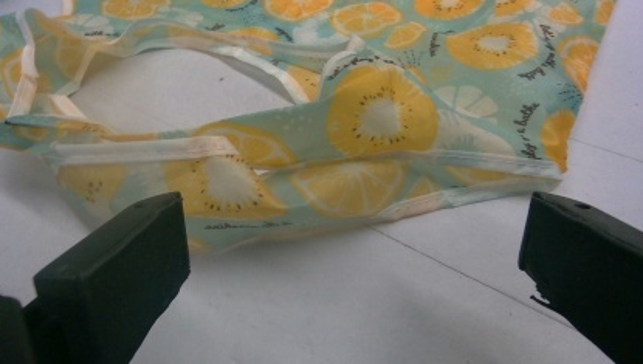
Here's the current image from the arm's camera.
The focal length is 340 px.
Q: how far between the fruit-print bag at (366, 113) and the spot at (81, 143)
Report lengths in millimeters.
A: 107 millimeters
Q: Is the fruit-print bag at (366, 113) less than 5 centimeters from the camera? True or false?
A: false
